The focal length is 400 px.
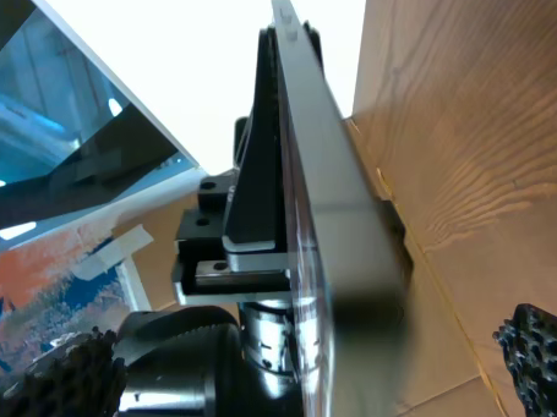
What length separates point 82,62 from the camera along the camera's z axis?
523mm

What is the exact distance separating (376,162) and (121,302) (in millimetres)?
618

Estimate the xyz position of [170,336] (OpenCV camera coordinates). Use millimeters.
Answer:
(-58, 70, 219)

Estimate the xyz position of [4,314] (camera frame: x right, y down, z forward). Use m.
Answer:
(-0.578, 0.225, 0.855)

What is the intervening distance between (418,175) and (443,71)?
245 millimetres

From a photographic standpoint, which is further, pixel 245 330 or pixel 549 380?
pixel 245 330

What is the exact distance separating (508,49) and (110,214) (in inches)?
32.82

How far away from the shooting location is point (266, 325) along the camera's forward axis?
0.18 m

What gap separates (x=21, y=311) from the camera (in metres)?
0.85

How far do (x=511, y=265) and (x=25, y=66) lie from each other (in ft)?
2.14

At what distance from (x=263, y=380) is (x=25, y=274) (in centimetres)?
87.1

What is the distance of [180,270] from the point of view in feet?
0.55

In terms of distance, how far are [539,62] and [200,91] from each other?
483mm

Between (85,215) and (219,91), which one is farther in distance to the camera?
(85,215)

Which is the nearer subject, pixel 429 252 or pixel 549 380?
pixel 549 380

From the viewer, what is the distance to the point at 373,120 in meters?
0.76

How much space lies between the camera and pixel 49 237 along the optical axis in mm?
906

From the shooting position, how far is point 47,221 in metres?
0.91

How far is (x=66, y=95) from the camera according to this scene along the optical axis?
57.3 cm

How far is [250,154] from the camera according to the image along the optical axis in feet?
0.47

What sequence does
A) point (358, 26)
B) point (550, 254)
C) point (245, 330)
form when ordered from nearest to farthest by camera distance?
point (245, 330) → point (550, 254) → point (358, 26)

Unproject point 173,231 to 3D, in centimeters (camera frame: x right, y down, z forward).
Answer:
(-23.0, 5.1, 88.1)

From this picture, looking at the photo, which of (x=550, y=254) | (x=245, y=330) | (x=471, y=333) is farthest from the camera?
(x=471, y=333)
